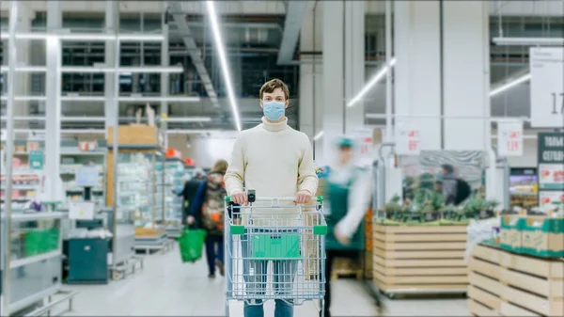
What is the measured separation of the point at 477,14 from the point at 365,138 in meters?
3.71

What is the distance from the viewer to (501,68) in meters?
25.2

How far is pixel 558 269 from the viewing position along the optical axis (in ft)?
16.3

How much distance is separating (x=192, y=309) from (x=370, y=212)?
4106 mm

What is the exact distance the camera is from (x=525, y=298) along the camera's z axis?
5.37 meters

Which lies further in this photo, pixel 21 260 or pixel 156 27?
pixel 156 27

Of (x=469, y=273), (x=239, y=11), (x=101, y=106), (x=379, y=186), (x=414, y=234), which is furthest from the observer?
(x=101, y=106)

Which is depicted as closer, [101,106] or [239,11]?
[239,11]

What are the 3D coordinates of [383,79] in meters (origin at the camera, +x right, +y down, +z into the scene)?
(3.72, -2.88, 23.81)

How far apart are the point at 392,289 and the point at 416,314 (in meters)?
1.18

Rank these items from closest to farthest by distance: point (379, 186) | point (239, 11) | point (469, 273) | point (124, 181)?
point (469, 273)
point (379, 186)
point (124, 181)
point (239, 11)

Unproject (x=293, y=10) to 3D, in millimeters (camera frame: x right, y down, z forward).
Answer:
(259, -3259, 14414)

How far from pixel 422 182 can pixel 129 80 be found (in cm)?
1662

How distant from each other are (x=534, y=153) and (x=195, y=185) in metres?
24.8

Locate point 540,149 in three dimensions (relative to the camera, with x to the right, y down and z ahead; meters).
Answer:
(2.28, -0.08, 5.75)

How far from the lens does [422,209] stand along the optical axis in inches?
355

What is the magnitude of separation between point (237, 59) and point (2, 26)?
7705 millimetres

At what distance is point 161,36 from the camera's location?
38.1ft

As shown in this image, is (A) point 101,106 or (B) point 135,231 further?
(A) point 101,106

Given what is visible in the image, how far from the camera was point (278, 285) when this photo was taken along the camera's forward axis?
23.1 inches

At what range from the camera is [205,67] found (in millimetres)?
20516

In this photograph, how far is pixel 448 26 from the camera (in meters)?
12.3

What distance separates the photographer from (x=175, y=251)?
16.3m
